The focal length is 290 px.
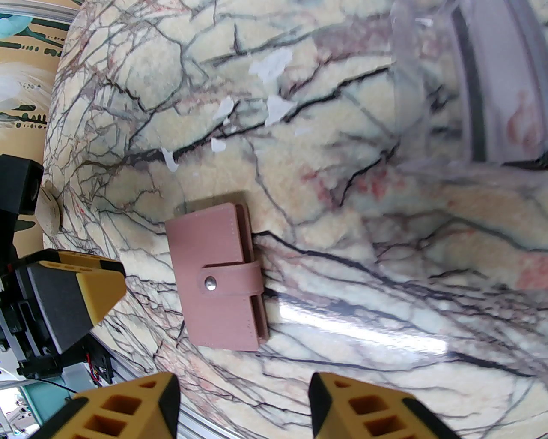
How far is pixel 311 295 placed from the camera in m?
0.18

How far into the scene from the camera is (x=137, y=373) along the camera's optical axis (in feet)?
1.06

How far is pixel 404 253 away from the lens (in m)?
0.14

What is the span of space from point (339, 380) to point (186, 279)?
164mm

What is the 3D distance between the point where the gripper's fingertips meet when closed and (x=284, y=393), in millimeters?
137

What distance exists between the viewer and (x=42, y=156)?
1.876ft

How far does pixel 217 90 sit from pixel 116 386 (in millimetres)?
212

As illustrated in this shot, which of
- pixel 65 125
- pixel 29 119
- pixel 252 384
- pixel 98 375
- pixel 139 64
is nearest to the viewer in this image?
pixel 252 384

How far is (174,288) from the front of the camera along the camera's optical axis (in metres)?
0.26

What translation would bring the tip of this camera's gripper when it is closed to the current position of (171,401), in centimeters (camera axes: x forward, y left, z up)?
(-1.6, 2.6, -0.7)

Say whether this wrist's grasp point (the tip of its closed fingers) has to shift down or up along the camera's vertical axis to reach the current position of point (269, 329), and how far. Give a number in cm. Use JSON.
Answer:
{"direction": "down", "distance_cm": 2.9}

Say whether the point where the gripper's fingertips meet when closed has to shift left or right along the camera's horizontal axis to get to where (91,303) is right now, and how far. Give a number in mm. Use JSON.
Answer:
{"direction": "left", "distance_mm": 98}

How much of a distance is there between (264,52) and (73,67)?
45.2cm

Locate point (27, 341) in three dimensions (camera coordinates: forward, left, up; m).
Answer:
(0.133, 0.148, -0.080)

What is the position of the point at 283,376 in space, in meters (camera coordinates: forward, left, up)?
(0.194, -0.028, -0.117)

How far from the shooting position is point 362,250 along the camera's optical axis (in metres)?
0.16

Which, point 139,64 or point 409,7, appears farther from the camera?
point 139,64

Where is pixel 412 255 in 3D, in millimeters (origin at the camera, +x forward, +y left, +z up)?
(140, -93, -19)

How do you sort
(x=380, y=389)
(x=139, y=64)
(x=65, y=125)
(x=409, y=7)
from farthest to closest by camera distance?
(x=65, y=125), (x=139, y=64), (x=409, y=7), (x=380, y=389)

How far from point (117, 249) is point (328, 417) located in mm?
306

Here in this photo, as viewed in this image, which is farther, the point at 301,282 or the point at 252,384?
the point at 252,384

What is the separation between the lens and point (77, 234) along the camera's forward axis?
38.9cm

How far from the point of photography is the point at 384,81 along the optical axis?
140 millimetres

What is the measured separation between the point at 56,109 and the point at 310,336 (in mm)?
607

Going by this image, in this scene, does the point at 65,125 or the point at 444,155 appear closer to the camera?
the point at 444,155

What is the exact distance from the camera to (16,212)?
152 millimetres

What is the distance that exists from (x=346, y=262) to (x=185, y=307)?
134mm
